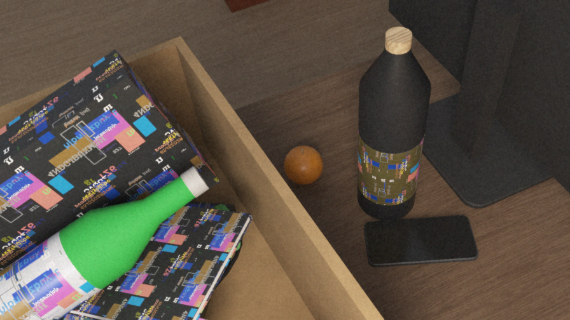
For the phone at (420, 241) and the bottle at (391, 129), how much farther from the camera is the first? 115 mm.
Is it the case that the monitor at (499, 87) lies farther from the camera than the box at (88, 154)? Yep.
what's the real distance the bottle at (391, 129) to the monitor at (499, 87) 203 mm.
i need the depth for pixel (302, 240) 621 mm.
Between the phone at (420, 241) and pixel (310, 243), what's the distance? 279 mm.
